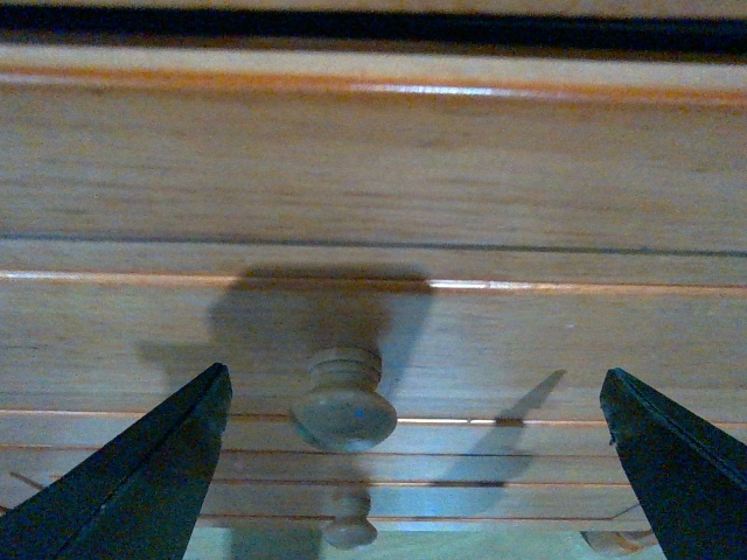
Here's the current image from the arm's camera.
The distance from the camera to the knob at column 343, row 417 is 9.6 centimetres.
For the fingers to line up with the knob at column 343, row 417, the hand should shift 1.5 centimetres left.
